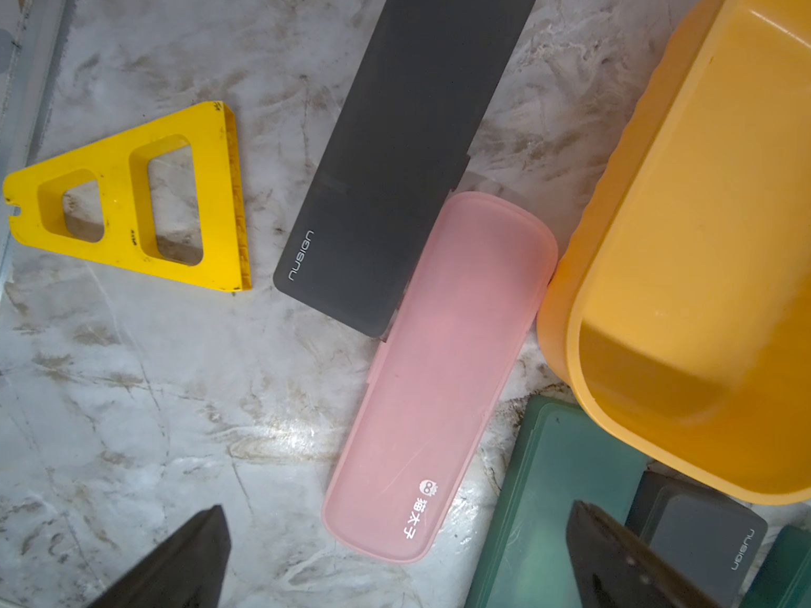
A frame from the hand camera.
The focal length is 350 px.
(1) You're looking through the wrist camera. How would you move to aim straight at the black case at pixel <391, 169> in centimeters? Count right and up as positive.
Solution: -0.4, 7.2
